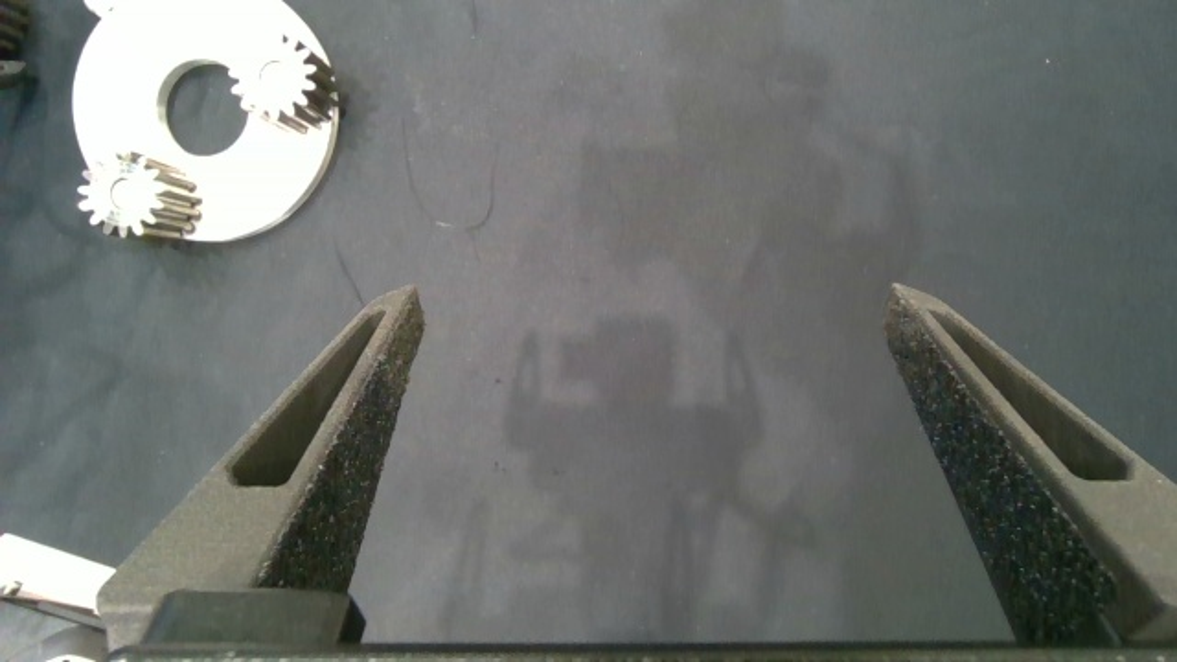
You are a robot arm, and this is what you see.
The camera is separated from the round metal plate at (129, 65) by 307 mm.
